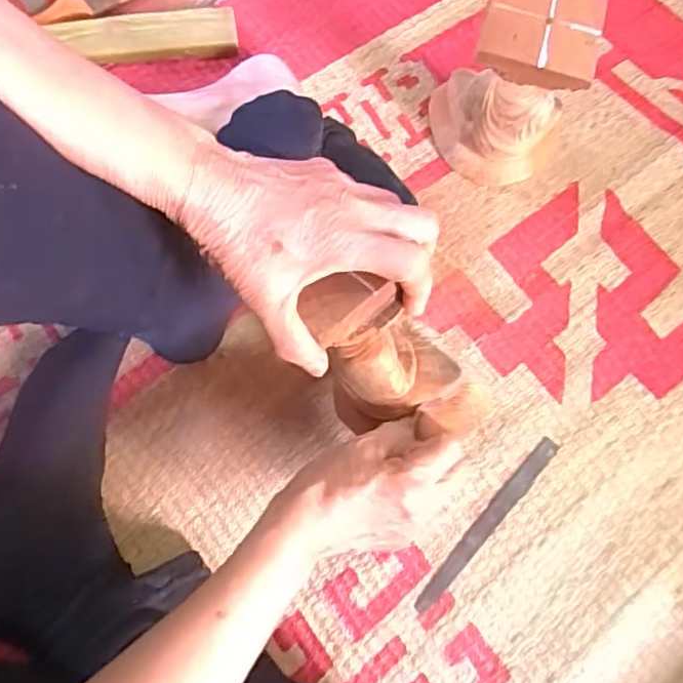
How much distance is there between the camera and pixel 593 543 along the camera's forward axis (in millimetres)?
502

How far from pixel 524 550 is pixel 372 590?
0.116 m

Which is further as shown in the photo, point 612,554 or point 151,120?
point 612,554

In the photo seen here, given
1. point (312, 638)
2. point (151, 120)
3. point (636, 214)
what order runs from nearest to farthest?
point (151, 120) → point (312, 638) → point (636, 214)

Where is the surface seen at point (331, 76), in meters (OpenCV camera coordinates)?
(-0.009, -0.246, 0.609)

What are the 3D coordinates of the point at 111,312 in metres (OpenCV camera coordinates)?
(-0.130, -0.017, 0.377)

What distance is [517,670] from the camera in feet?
1.559

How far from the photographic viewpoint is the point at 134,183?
1.037ft

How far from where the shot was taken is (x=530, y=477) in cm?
51.7

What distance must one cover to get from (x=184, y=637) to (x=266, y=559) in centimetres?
5.7

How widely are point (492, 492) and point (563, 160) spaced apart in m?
0.304

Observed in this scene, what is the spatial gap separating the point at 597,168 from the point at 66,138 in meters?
0.469

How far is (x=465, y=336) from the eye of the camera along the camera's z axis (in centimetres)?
54.4

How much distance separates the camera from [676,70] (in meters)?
0.630

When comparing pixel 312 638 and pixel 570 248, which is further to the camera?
pixel 570 248

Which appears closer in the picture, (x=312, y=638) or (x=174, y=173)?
(x=174, y=173)

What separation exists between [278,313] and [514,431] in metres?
0.260

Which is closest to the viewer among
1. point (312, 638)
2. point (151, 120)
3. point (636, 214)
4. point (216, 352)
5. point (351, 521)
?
point (151, 120)

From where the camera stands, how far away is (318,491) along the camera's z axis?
393 mm

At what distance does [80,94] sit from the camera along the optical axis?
0.961 feet

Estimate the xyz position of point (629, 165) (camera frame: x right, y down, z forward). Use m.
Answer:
(0.258, -0.158, 0.595)

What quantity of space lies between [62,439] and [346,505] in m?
0.206

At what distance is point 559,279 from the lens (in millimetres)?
565
